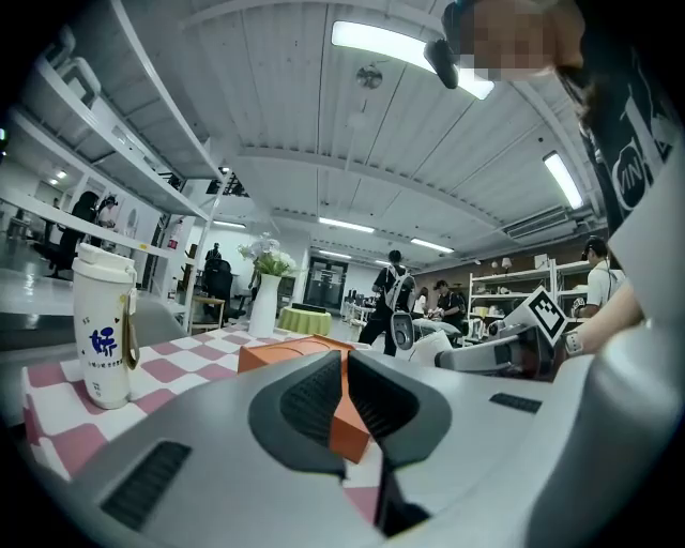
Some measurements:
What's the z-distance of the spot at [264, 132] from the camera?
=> 1698 mm.
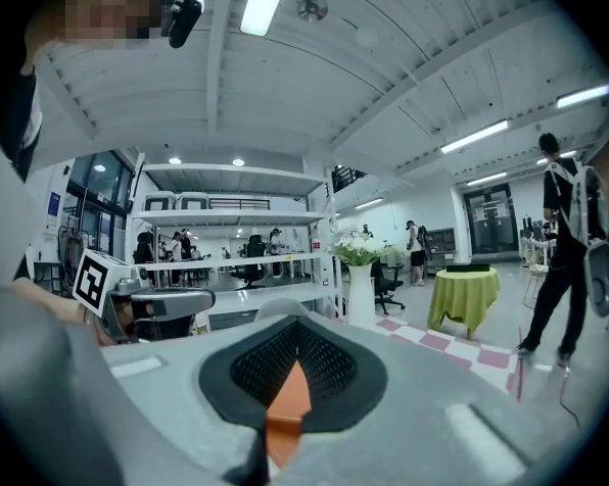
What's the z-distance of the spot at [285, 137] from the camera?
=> 2134 mm.
